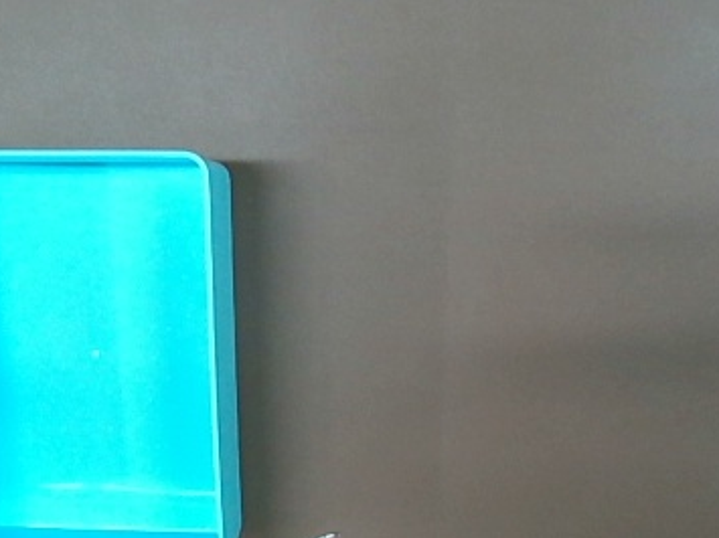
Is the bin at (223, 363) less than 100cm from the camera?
yes

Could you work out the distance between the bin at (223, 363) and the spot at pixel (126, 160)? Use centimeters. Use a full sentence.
The Euclidean distance from the bin at (223, 363) to the spot at pixel (126, 160) measures 15.5cm.

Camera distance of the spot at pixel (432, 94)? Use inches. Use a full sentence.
From the lens, the spot at pixel (432, 94) is about 22.6in away.

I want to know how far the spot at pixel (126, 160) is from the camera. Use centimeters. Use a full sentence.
The estimated depth of the spot at pixel (126, 160) from the camera is 54.9cm.

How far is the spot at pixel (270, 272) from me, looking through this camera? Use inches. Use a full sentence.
Looking through the camera, the spot at pixel (270, 272) is about 23.7in away.

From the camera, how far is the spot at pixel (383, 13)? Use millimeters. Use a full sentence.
Seen from the camera, the spot at pixel (383, 13) lies at a depth of 568mm.

